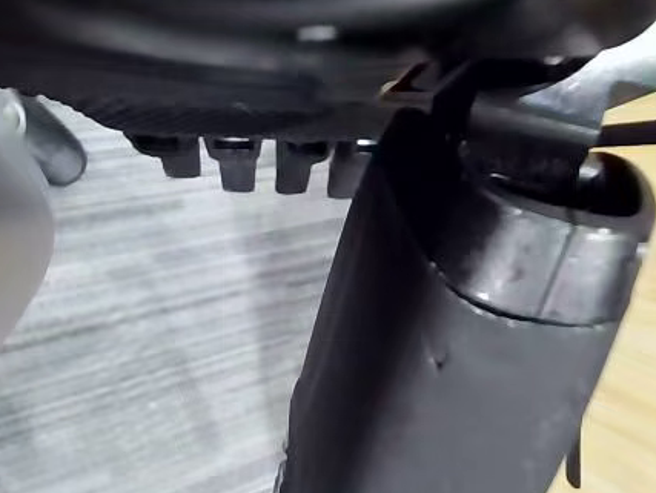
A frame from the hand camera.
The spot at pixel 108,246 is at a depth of 24 inches.
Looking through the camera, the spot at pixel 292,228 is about 27 inches away.
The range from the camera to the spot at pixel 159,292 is 25 inches.
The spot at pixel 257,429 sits 29 inches from the camera.
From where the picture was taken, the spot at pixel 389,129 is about 3 inches away.
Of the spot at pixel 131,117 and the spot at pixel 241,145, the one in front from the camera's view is the spot at pixel 131,117.
